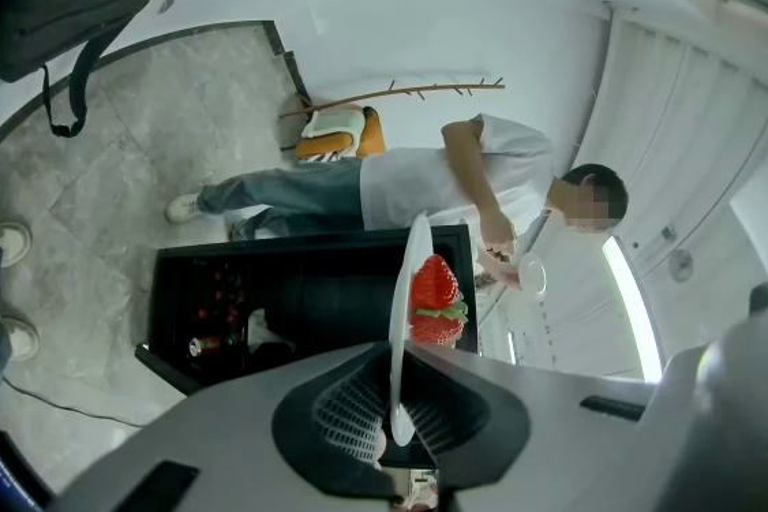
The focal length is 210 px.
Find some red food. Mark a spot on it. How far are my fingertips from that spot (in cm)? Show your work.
Where the fingertips would meet: pixel (407, 336), depth ≈ 11.0 cm
Red food: pixel (435, 284), depth ≈ 12.7 cm
Ahead = object depth − fingertip depth = 12.7 − 11.0 = 1.7 cm
Right of the fingertips ≈ 1.9 cm
Down from the fingertips ≈ -2.7 cm
Distance = √(ahead² + right² + down²) = √(1.7² + 1.9² + (-2.7)²) = 3.7 cm
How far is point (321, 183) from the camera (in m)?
0.538
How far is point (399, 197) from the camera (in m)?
0.513
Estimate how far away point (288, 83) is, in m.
1.320
